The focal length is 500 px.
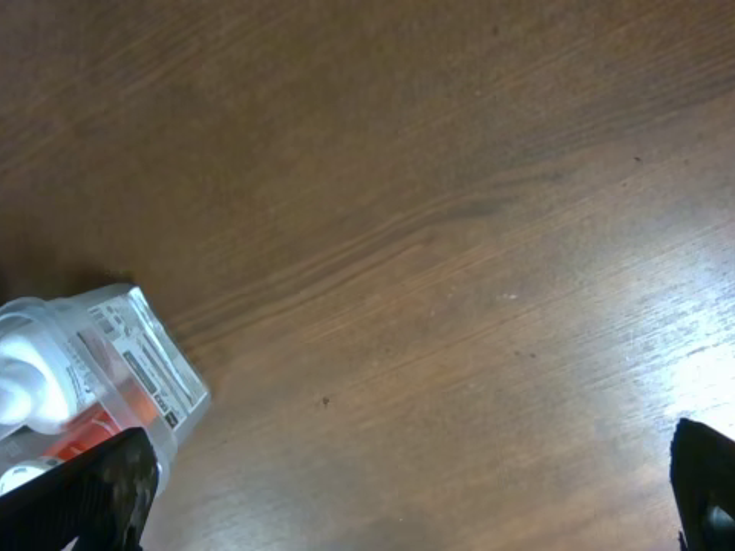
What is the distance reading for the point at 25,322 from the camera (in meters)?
0.274

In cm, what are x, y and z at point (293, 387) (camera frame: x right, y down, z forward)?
(-5.4, 8.3, 37.0)

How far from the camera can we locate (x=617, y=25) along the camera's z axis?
29.4cm

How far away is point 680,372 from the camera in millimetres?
336

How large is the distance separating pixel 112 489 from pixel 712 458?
9.3 centimetres

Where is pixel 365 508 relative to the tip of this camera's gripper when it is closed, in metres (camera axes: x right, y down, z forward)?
(-0.006, 0.147, 0.292)

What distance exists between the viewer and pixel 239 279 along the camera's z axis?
35.6cm

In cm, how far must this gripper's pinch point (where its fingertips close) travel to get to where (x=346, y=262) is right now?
25.4

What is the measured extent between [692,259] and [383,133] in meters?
0.222

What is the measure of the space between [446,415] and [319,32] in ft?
0.903

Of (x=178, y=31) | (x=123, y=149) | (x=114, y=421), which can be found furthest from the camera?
(x=123, y=149)

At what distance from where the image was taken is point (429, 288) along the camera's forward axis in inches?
13.48

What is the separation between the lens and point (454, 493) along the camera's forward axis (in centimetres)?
37.6

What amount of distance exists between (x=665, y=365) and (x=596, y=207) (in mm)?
124

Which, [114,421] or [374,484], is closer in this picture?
[114,421]

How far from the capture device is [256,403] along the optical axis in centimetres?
37.7

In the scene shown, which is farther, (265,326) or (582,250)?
(265,326)

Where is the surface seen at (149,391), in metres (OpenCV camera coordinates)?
(-0.135, 0.072, 0.316)

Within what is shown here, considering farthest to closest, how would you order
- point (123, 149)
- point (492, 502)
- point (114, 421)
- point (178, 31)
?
point (492, 502) → point (123, 149) → point (178, 31) → point (114, 421)

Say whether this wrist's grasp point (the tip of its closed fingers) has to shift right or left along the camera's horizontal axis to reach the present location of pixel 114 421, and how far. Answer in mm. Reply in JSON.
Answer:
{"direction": "left", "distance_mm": 151}

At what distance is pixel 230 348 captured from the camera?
369 mm

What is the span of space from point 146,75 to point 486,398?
321mm

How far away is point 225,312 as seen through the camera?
14.29 inches

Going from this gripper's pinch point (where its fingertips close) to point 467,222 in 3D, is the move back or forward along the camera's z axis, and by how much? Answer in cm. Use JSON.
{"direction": "forward", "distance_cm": 23.5}

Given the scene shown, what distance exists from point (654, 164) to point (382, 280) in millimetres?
193

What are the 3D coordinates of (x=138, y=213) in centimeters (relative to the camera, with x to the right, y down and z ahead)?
(-15.9, -4.3, 35.4)
